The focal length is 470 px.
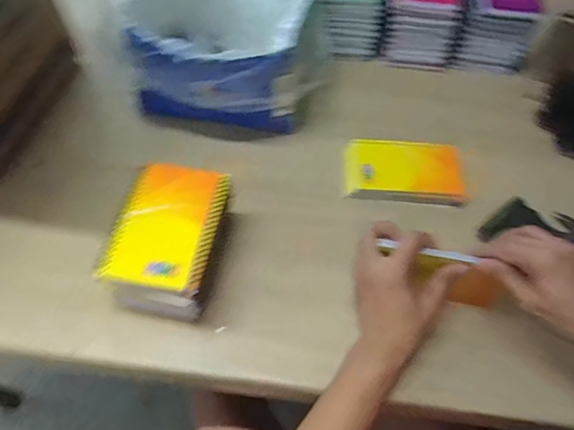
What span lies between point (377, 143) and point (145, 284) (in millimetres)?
337

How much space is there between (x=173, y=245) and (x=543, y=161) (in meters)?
0.539

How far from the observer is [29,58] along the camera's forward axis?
0.576 meters

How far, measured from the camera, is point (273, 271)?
1.725 feet

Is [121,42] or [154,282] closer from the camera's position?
[154,282]

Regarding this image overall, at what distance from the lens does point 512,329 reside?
498 mm

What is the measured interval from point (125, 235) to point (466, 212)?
40.8 centimetres

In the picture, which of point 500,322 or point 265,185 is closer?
point 500,322

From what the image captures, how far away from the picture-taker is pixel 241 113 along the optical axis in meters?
0.590

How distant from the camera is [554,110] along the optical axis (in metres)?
0.698

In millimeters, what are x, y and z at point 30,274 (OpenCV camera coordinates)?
(-272, 62, 498)

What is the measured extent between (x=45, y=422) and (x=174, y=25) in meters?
1.078

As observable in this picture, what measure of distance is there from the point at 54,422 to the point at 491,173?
1.211 m

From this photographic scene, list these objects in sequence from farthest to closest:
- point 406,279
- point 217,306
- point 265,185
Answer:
point 265,185 → point 217,306 → point 406,279

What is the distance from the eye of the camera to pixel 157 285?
0.409 meters

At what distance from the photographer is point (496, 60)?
2.408ft

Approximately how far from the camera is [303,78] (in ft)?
1.858

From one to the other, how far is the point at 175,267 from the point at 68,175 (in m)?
0.268

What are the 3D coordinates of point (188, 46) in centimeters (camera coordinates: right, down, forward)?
(-10.8, -18.5, 49.9)

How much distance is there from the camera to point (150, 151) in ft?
2.032

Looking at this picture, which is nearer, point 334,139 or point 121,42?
point 121,42

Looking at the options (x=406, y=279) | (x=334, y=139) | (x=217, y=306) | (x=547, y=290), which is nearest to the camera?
(x=547, y=290)

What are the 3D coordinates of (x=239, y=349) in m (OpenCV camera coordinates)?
(-0.047, 0.133, 0.473)
